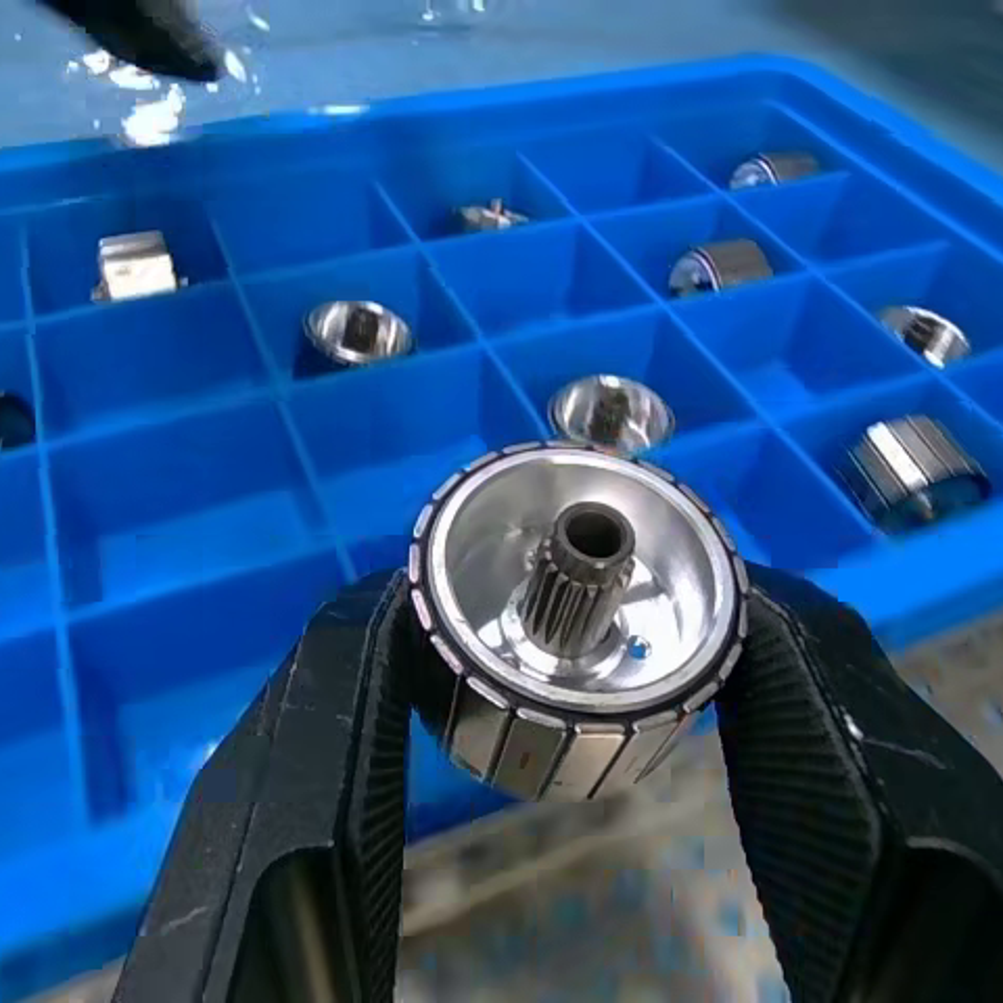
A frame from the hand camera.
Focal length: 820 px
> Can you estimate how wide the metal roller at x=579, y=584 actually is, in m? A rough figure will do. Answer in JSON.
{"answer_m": 0.03}
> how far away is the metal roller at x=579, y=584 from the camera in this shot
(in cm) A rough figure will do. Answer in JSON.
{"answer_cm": 8}
